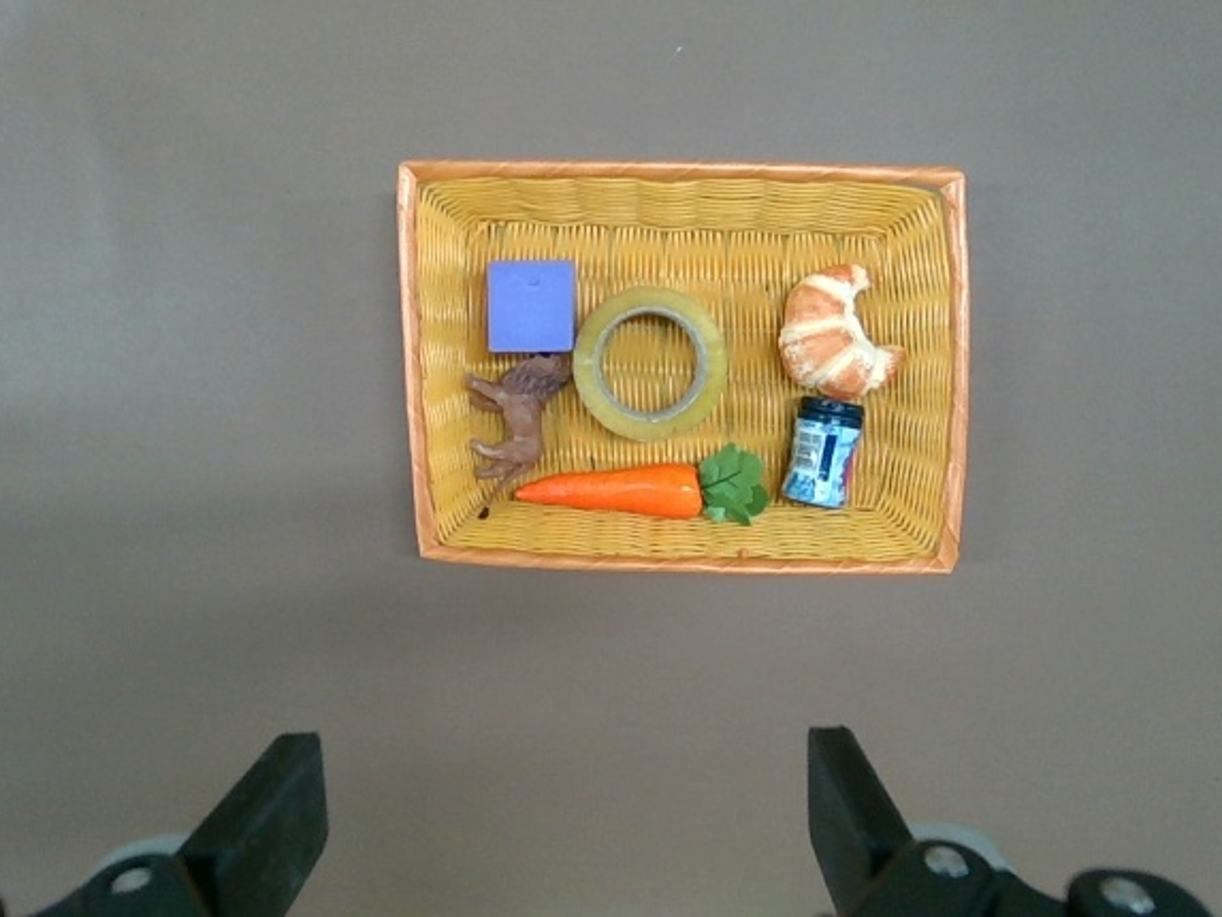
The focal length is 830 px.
Q: Out of the basket seen at (730,235) and the tape, which is the smaller object in actual size?
A: the tape
Q: what move in the camera's directions, left/right, up/down and forward/back, gets the basket seen at (730,235) to where the tape seen at (657,301) is? Answer in centimetres.
A: left by 5.5 cm, down by 5.2 cm, back by 1.0 cm
